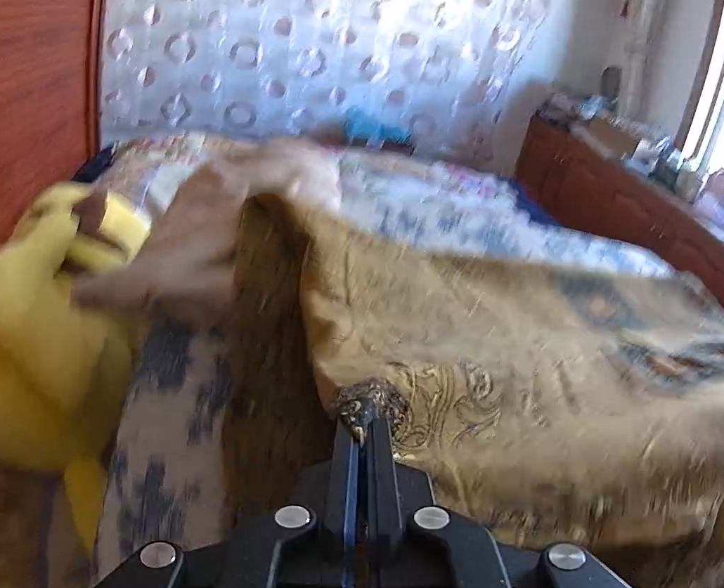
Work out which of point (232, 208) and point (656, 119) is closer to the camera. point (232, 208)
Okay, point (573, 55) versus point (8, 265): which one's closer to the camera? point (8, 265)
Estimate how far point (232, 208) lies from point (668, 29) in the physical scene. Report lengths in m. 2.42
